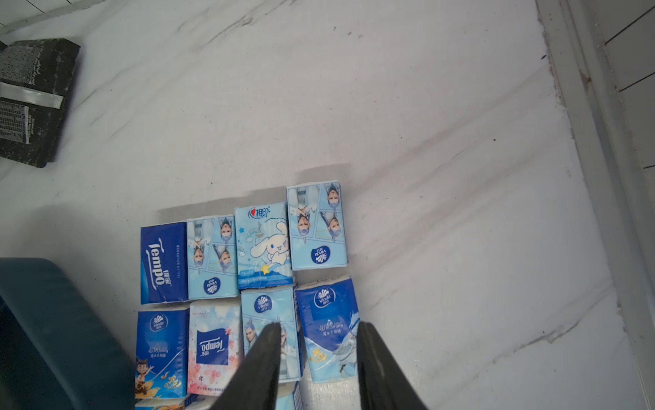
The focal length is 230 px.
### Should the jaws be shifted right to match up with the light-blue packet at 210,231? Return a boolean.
False

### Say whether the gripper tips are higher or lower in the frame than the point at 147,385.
The gripper tips are higher in the frame.

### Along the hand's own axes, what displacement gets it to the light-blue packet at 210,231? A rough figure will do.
Move the gripper 11 centimetres to the left, 3 centimetres down and 13 centimetres forward.

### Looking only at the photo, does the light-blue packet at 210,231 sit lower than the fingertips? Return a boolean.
False.

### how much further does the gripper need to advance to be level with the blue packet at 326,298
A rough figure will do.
Still 8 centimetres.

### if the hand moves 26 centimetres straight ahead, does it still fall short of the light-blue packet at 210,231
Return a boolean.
False

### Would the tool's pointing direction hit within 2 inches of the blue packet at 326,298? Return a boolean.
False

